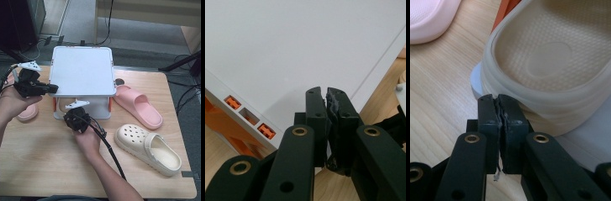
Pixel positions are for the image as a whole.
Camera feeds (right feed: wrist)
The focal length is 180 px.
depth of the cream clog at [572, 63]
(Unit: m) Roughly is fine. approximately 0.13 m
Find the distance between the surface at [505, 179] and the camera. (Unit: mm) approximately 130 mm
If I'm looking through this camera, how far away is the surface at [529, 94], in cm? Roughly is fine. approximately 10 cm
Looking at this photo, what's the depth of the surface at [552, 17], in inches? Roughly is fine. approximately 6 in
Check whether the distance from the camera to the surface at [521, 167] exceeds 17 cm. no
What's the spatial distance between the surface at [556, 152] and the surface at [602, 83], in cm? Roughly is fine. approximately 5 cm
